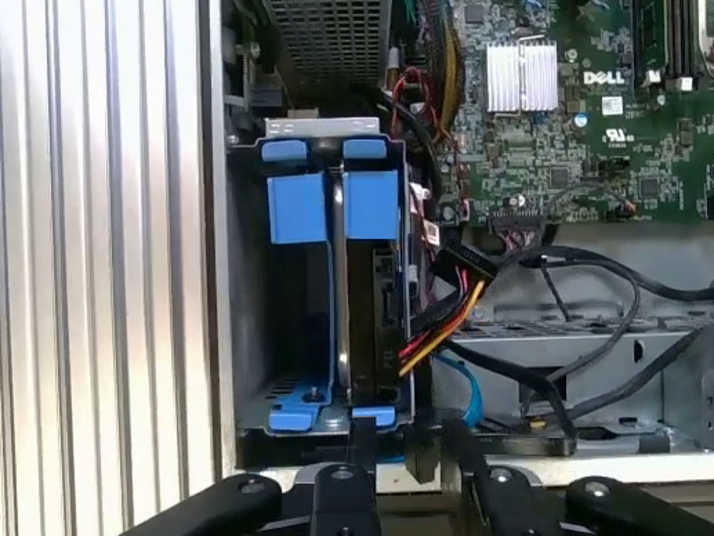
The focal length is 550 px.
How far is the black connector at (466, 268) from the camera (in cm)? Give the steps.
True size ≈ 2.3 cm
Edges: (438, 254), (492, 281)
Apparent size = √((492 - 438)² + (281 - 254)²) = 60 px
Distance from the camera = focal length · true size / apparent size = 550 · 2.3 / 60 = 21.1 cm
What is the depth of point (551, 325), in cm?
31.8
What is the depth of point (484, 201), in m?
0.347
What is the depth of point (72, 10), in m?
0.370
